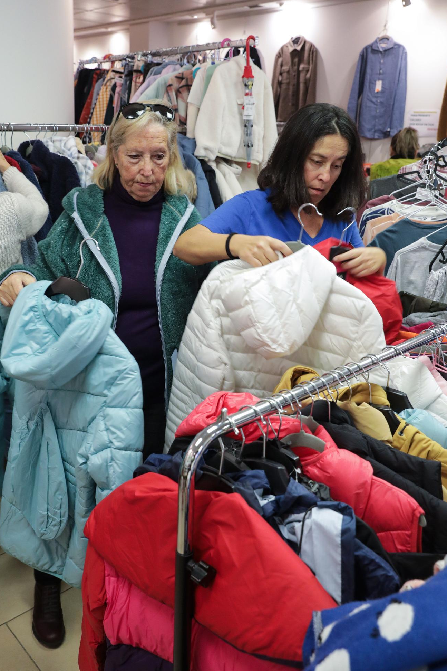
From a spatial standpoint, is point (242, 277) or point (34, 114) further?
point (34, 114)

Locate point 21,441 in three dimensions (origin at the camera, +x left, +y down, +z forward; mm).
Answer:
(554, 291, 1460)

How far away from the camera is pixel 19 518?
5.01 ft

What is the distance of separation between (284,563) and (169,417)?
80 cm

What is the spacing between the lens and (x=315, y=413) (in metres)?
1.03

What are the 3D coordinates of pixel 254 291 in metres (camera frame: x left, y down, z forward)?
(-0.06, -0.09, 1.10)

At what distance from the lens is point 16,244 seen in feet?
6.23

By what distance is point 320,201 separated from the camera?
63.0 inches

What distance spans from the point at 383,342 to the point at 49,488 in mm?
960

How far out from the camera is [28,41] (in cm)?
296

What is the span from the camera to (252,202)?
154 centimetres

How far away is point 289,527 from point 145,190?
1.19 meters

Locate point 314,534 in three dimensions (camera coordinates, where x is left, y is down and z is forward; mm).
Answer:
(-126, 277, 742)

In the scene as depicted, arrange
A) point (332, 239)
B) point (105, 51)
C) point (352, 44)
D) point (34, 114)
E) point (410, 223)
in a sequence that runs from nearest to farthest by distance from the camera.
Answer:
point (332, 239) < point (410, 223) < point (34, 114) < point (352, 44) < point (105, 51)

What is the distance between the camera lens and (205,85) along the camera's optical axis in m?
3.05

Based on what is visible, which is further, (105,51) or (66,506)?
(105,51)

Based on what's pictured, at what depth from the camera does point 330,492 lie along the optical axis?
2.87ft

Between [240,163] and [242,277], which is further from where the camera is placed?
[240,163]

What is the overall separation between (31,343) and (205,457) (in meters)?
0.59

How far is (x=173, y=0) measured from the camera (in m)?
6.70

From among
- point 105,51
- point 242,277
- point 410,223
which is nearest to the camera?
point 242,277

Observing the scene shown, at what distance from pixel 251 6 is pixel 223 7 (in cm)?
47

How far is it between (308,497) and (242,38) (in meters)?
7.87
